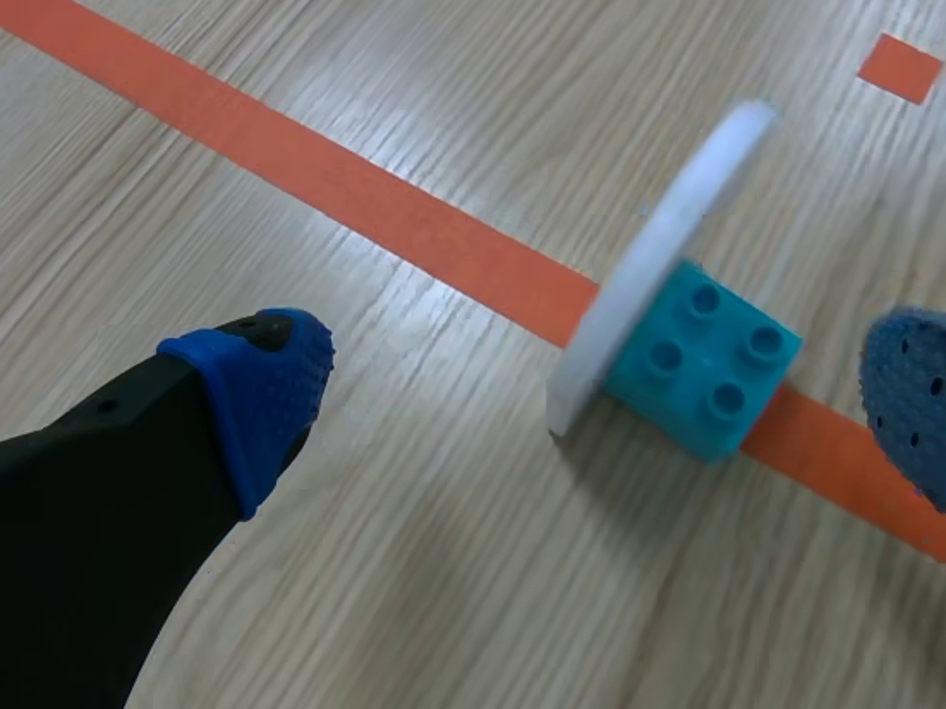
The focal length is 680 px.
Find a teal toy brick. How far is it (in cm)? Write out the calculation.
Pixel: (699, 369)
Edges: (660, 426), (746, 302)
Apparent size = √((746 - 660)² + (426 - 302)²) = 151 px
Actual size ≈ 3.4 cm
Distance from the camera = focal length × actual size / apparent size = 680 × 3.4 / 151 = 15.3 cm
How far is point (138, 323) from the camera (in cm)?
18.1
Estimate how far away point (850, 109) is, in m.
0.194
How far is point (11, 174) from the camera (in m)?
0.199
